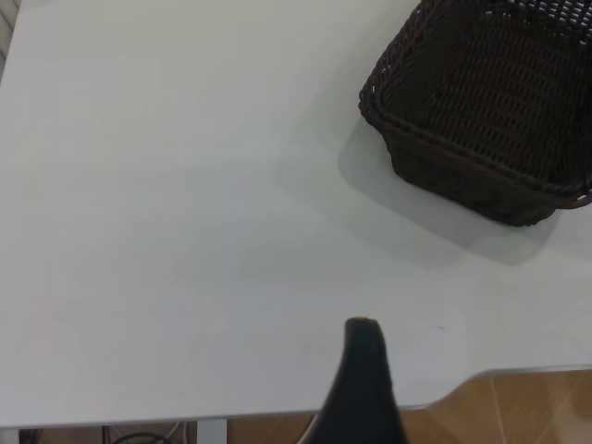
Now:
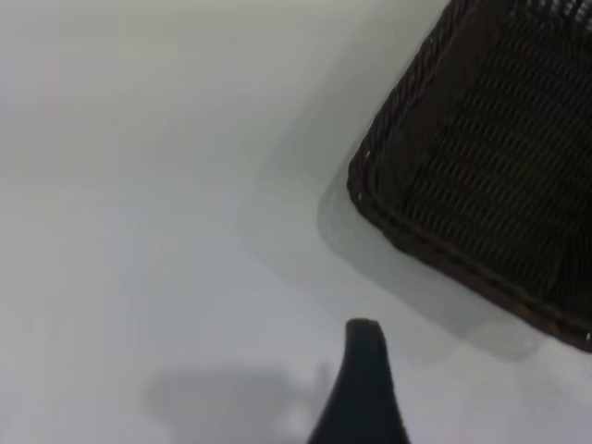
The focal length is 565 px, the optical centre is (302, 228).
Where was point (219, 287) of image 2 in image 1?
[261, 217]
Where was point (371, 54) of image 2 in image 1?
[377, 48]
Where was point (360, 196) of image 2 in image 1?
[369, 111]
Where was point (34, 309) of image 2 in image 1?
[114, 237]
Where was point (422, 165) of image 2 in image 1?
[423, 119]
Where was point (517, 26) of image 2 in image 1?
[494, 20]
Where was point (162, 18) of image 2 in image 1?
[212, 33]
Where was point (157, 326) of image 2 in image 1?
[212, 247]
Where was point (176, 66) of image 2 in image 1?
[223, 64]
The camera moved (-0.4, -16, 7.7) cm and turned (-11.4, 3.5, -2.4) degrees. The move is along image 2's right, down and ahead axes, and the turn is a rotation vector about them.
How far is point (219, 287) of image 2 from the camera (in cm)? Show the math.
In image 1: (261, 217)
Lens distortion: small
Without the rotation = (261, 217) rotated by (11.4, -3.5, 2.4) degrees = (227, 100)
Parallax in y = 100 - 287 = -187 px
Pixels from centre = 100 - 228 = -128 px
Depth = (focal length * move down - pixels from centre * move ahead) / parallax = (565 * (-16) - (-128) * 7.7) / (-187) = (-9040 - (-985.6)) / (-187) = -8054.4 / (-187) = 43.1 cm
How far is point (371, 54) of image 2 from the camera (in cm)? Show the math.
In image 1: (377, 48)
Lens distortion: small
Without the rotation = (377, 48) rotated by (11.4, -3.5, 2.4) degrees = (358, -81)
Parallax in y = -81 - 54 = -135 px
Pixels from centre = -81 - 228 = -309 px
Depth = (focal length * move down - pixels from centre * move ahead) / parallax = (565 * (-16) - (-309) * 7.7) / (-135) = (-9040 - (-2379.3)) / (-135) = -6660.7 / (-135) = 49.3 cm
